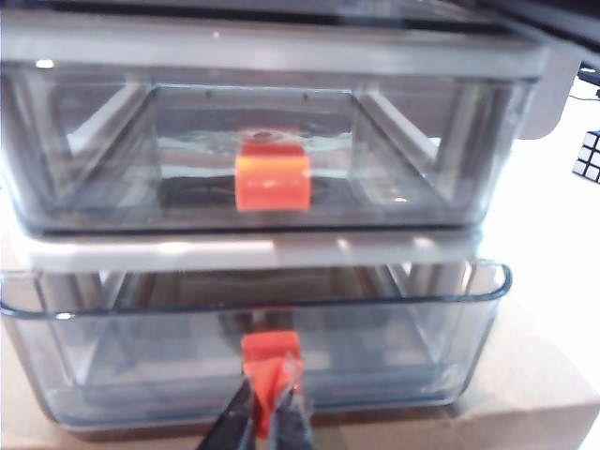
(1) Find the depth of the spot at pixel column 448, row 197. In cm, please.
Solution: 10.9 cm
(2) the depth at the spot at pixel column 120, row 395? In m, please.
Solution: 0.124 m
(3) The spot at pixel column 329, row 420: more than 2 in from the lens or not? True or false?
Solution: True
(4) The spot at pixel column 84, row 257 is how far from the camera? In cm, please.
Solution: 9.7 cm
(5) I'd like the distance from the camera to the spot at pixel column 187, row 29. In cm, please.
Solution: 7.7 cm
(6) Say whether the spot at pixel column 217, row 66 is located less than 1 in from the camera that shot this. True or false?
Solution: False
